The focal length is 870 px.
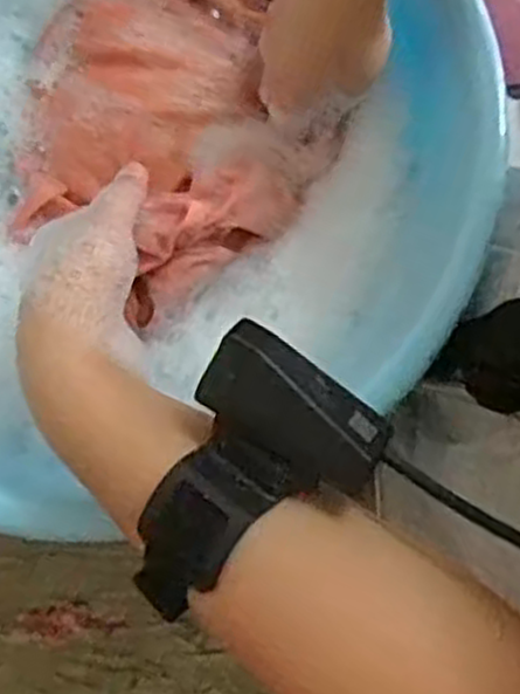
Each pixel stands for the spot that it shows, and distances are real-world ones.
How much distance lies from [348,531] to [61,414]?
117 millimetres

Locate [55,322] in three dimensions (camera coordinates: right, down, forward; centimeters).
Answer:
(-8.2, -1.1, 34.9)

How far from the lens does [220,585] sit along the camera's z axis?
0.32 meters

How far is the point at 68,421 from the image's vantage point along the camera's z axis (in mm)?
345

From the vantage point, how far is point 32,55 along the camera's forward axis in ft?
1.61

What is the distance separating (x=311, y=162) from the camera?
0.45 meters

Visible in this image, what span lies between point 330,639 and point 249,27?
1.065 feet

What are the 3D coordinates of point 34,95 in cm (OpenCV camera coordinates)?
(-13.2, -14.8, 48.9)

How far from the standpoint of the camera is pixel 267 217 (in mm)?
450

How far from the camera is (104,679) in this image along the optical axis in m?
0.52

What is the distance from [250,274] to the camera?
1.502ft

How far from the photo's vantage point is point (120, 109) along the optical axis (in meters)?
0.47

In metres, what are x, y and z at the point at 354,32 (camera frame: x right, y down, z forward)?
(0.042, -0.141, 0.374)

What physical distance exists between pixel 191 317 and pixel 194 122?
110mm

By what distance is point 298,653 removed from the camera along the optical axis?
0.31 m
